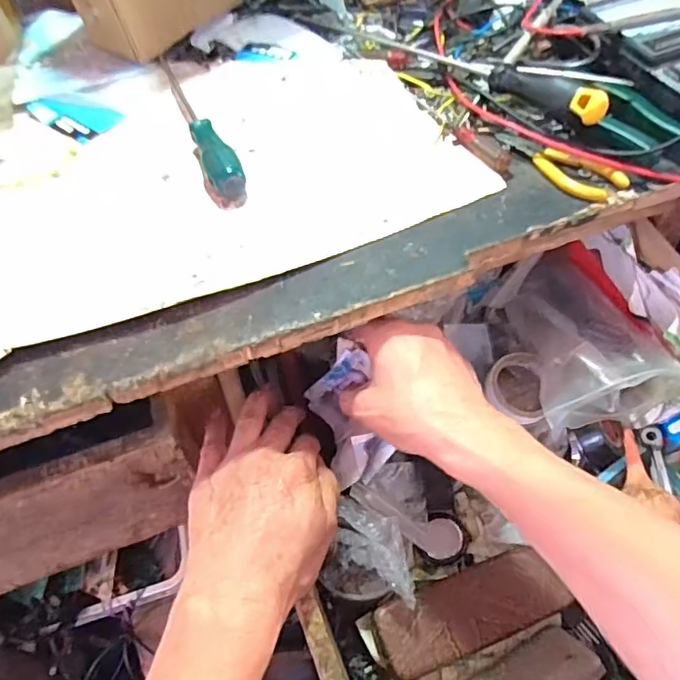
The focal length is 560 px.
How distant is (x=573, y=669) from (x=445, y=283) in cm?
26.9

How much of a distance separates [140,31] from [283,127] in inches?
7.11

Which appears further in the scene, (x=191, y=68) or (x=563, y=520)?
(x=191, y=68)

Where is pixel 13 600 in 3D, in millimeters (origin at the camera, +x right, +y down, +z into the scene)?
(-449, 358, 775)

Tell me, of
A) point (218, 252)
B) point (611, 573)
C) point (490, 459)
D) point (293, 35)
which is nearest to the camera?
point (611, 573)

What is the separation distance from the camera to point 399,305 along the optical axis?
37.4 centimetres

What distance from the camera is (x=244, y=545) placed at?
33.9 centimetres

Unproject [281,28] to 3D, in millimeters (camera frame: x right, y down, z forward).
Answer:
(-59, -313, 564)

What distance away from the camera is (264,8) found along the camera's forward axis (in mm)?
605

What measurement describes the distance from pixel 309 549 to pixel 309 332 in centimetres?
13.6

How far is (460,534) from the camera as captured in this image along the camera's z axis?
0.46 metres

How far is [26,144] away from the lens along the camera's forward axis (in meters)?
0.51

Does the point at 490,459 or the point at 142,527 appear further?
the point at 142,527

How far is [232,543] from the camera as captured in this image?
0.34 m

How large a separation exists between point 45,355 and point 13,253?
117 mm

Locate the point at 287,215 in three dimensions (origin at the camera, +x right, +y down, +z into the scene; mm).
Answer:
(-40, -95, 428)

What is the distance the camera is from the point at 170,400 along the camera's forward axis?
17.61 inches

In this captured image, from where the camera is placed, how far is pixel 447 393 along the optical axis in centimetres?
35.7

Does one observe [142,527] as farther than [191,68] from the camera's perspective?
No

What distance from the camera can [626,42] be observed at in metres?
0.44

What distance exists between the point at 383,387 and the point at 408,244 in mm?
102

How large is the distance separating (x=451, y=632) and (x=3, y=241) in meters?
0.45

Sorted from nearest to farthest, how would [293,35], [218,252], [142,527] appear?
1. [218,252]
2. [142,527]
3. [293,35]
